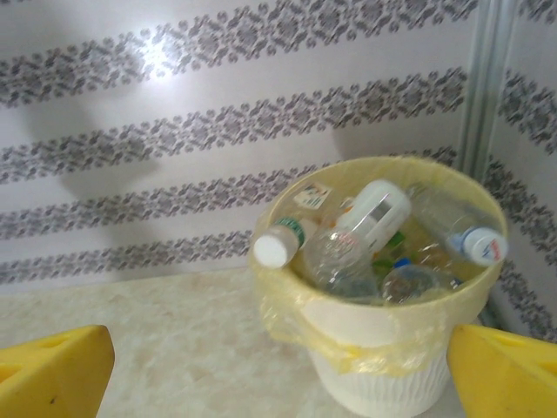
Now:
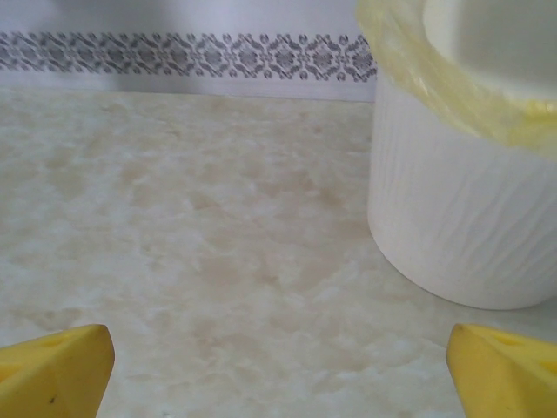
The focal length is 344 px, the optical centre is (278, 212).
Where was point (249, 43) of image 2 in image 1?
[212, 240]
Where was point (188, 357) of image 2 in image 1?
out of view
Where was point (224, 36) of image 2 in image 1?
[194, 238]
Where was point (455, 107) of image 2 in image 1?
[317, 349]
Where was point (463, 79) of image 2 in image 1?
[316, 338]
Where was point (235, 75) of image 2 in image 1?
[205, 259]
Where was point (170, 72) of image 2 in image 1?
[156, 264]
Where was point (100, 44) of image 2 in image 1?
[103, 255]
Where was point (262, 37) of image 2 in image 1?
[220, 235]
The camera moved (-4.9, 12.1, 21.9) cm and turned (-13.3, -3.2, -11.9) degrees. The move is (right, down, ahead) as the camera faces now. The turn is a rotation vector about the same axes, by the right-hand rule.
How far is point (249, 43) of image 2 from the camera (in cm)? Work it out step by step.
In image 1: (212, 240)
Lens distortion: small
Without the rotation = (212, 240) rotated by (13.3, 3.2, 11.9) degrees = (235, 148)
Shift in y = 148 - 43 = 105 px
Pixels from centre = 148 - 212 = -64 px
Depth = (focal length * move down - pixels from centre * move ahead) / shift = (344 * 12.1 - (-64) * 21.9) / 105 = (4162.4 - (-1401.6)) / 105 = 5564 / 105 = 53.0 cm
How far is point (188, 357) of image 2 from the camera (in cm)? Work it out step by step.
In image 1: out of view, so can't triangulate
Depth: about 31.4 cm
